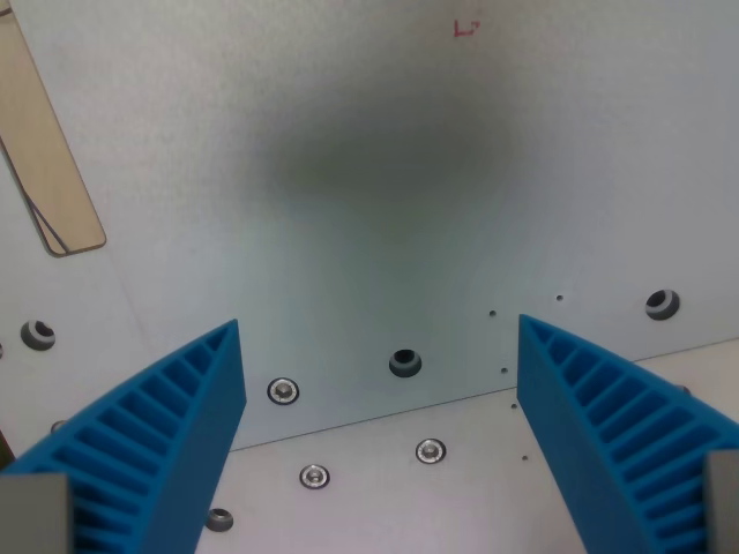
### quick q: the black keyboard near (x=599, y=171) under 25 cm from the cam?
black keyboard not visible

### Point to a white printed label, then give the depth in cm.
not in the image

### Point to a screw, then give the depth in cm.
(x=283, y=390), 38.6 cm

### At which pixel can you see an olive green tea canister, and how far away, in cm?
not in frame

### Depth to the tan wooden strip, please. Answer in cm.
31.7 cm

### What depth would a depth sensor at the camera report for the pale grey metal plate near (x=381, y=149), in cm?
32.5 cm

